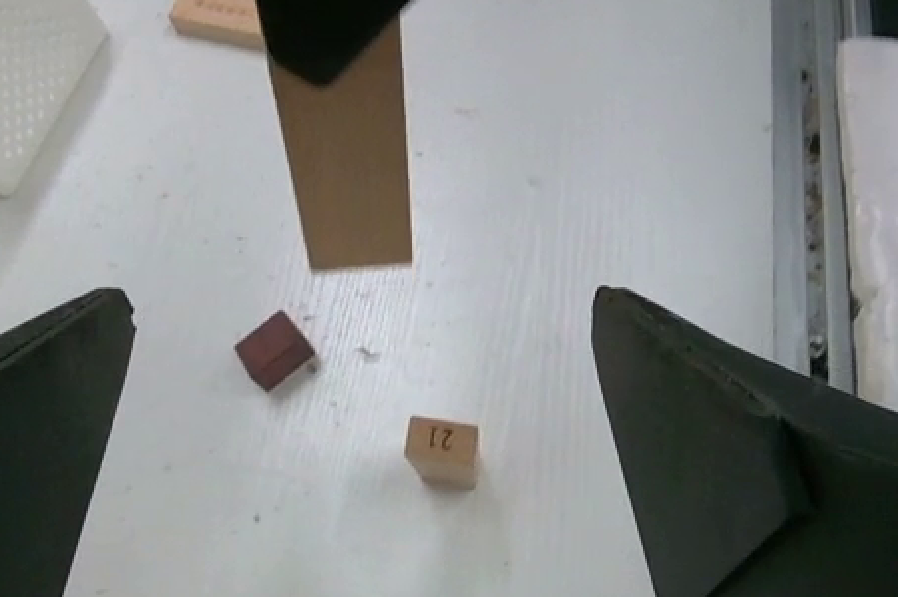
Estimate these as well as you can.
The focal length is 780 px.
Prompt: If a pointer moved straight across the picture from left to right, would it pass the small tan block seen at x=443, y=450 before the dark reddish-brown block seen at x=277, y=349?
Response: no

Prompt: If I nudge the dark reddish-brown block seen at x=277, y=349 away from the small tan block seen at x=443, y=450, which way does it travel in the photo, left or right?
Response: left

